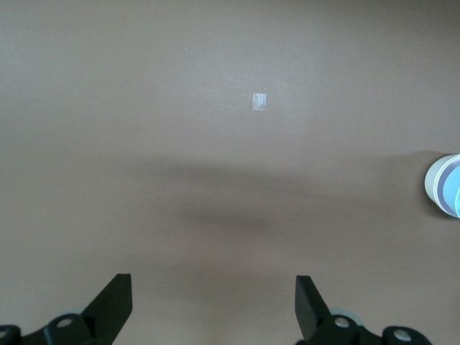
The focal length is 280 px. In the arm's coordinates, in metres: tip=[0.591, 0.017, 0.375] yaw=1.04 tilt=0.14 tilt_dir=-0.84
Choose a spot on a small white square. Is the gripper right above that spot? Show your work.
Small white square: at (259, 98)
Spot straight below the gripper: (235, 163)
Error right in the picture ≈ 0.047 m
Error up in the picture ≈ 0.120 m
Picture right, in the arm's axes = (cos(yaw), sin(yaw)) = (cos(1.04), sin(1.04)) = (0.506, 0.862)
Picture up, in the arm's axes = (-sin(yaw), cos(yaw)) = (-0.862, 0.506)
Move = error right · picture right + error up · picture up = 0.047 · (0.506, 0.862) + 0.120 · (-0.862, 0.506) = (-0.080, 0.101) m
Goal = tip + move = (0.591, 0.017) + (-0.080, 0.101) = (0.511, 0.118) m
Distance to move = √((-0.080)² + 0.101²) = 0.129 m
Lined up (within 0.02 m)? 0.129 ≥ 0.02, so no
